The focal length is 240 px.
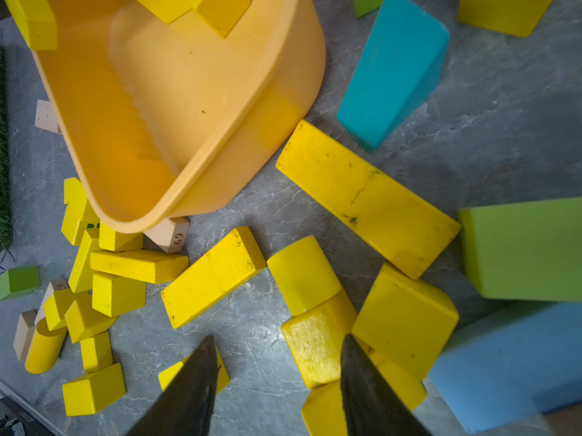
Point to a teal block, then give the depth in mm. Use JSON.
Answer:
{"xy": [393, 67], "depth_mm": 103}

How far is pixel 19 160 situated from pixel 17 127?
1.99 inches

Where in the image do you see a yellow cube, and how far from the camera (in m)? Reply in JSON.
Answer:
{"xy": [318, 347], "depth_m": 0.117}

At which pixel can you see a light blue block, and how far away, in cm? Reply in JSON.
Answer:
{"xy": [529, 359], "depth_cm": 9.8}

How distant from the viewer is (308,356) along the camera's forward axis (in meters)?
0.119

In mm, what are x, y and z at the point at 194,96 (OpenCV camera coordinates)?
(-76, -88, 184)

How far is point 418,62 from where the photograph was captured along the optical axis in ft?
0.315

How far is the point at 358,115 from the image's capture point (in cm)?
12.7

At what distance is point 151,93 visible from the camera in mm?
204

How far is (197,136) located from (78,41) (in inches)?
5.46

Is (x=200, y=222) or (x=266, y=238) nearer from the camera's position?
(x=266, y=238)

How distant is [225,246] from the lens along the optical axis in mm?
158

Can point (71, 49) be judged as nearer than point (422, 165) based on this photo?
No

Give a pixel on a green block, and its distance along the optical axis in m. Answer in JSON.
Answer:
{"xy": [533, 249], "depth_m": 0.086}

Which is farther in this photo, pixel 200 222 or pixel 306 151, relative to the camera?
pixel 200 222

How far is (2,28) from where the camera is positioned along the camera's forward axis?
38.0cm

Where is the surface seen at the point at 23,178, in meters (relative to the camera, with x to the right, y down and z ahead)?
(-0.408, -0.055, 0.344)

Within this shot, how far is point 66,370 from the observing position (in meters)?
0.288

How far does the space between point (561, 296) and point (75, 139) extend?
0.244m

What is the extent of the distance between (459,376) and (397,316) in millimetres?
36

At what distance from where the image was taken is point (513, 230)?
0.087 meters
